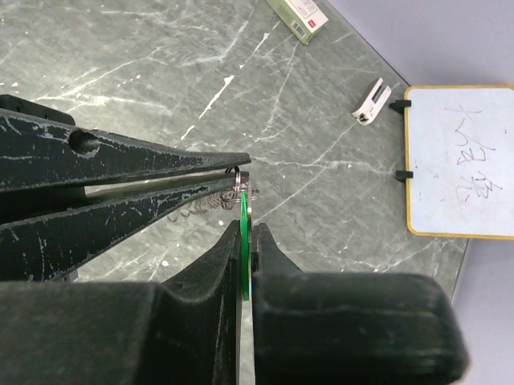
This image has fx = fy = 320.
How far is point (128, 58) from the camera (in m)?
0.443
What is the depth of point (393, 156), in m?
0.630
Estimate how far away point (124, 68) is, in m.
0.439
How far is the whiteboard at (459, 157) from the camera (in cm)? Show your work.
Actual size ≈ 29.5 cm
Endpoints: (459, 86), (459, 236)
Size in pixels = 236 − 86 = 150 px
Distance from the camera = focal length × actual size / size in pixels = 320 × 29.5 / 150 = 62.9 cm
